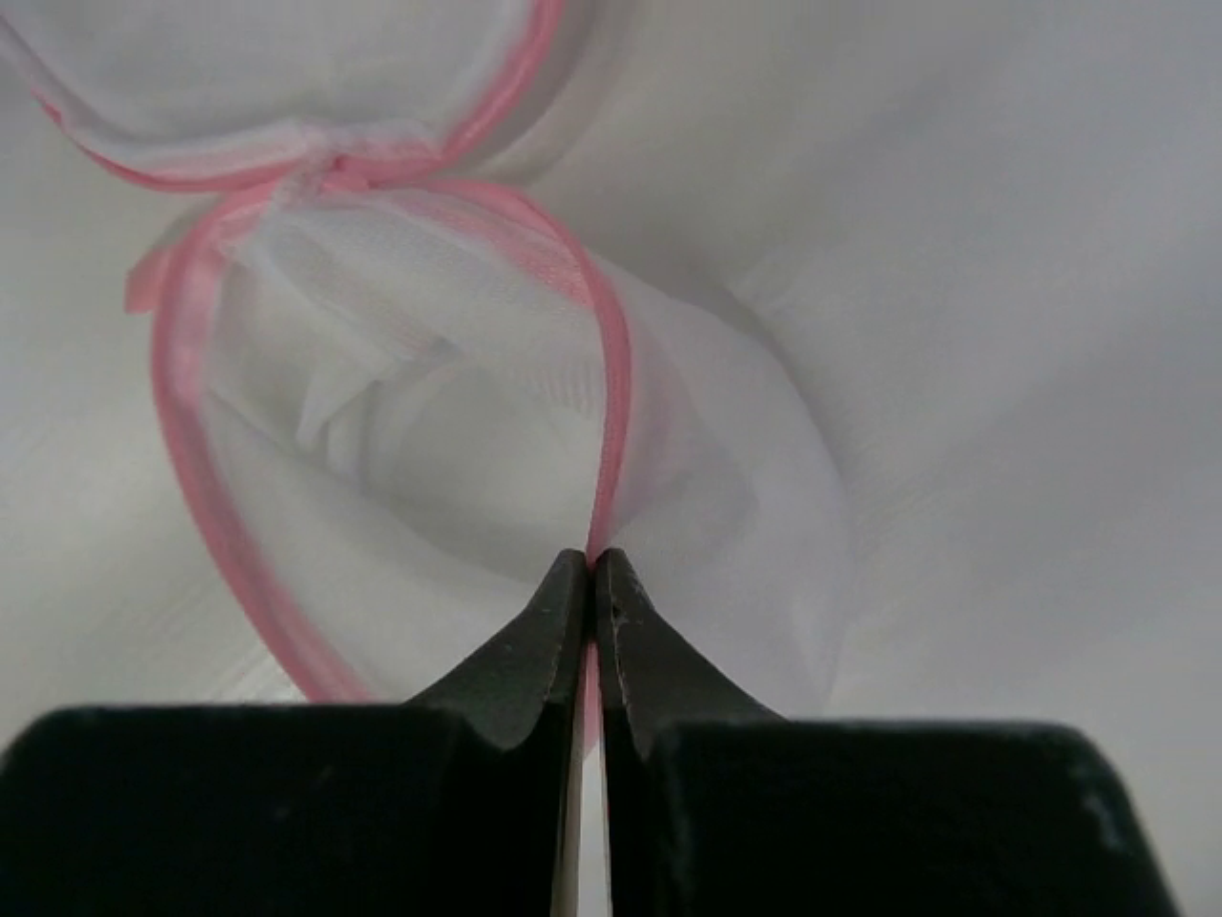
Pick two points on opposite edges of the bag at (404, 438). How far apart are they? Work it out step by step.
Real size ~ 21.2 cm
Edge pixels: (164, 432), (823, 451)
Size in the image = sqrt((823 - 164)**2 + (451 - 432)**2) = 659 px
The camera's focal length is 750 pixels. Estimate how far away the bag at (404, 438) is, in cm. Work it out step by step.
Distance from the camera = focal length * real size / size in the image = 750 * 21.2 / 659 = 24.1 cm
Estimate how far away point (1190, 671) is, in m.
0.27
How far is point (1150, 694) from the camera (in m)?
0.27
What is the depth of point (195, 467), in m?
0.25
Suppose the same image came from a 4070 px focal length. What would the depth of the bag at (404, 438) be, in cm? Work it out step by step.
Distance from the camera = focal length * real size / size in the image = 4070 * 21.2 / 659 = 130.9 cm
